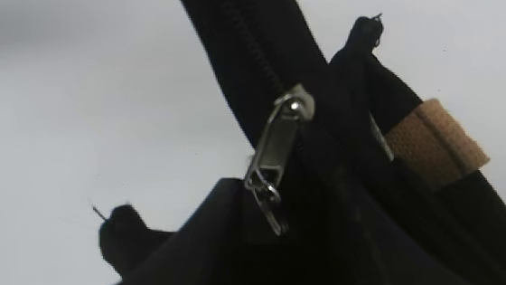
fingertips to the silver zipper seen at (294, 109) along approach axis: 0.6 cm
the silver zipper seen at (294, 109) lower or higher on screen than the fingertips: higher
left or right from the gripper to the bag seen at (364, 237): right
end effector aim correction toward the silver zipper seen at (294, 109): right: 0.2 cm, then up: 2.8 cm
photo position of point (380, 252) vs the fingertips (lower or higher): lower
